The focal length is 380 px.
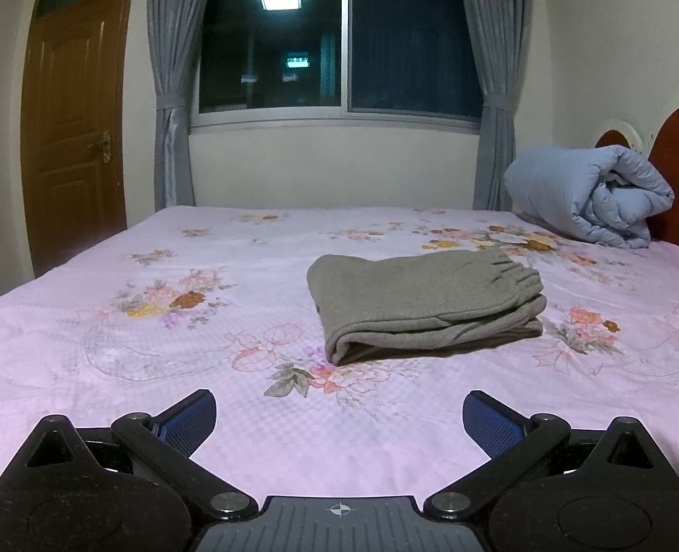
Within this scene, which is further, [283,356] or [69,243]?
[69,243]

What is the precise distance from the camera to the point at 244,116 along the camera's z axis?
1827 millimetres

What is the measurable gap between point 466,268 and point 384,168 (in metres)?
1.50

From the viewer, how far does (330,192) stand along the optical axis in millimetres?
1907

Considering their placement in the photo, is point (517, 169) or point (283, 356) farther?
point (517, 169)

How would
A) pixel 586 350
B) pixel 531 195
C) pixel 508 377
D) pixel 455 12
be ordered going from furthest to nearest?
pixel 455 12
pixel 531 195
pixel 586 350
pixel 508 377

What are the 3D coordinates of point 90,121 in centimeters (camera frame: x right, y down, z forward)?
(-142.1, -91.4, 168.0)

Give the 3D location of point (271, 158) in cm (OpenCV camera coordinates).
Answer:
(-34.8, -60.4, 185.3)

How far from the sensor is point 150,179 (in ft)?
5.92

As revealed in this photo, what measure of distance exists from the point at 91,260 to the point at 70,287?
183 millimetres

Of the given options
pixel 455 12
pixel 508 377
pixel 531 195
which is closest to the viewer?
pixel 508 377

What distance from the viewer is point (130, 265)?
28.29 inches

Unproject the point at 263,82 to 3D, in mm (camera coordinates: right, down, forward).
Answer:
(-404, -1043, 1809)

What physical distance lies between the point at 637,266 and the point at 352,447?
3.129 ft

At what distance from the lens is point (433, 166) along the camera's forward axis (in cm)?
191.6

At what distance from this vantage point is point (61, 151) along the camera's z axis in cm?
170.4

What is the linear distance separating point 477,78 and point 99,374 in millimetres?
2212

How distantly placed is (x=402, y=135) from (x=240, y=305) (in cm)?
161.6

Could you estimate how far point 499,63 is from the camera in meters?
1.65

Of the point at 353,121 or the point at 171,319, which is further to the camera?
the point at 353,121

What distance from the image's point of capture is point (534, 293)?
0.43m

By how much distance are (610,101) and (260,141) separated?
175.6cm

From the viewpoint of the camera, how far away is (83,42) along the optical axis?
1.52 metres
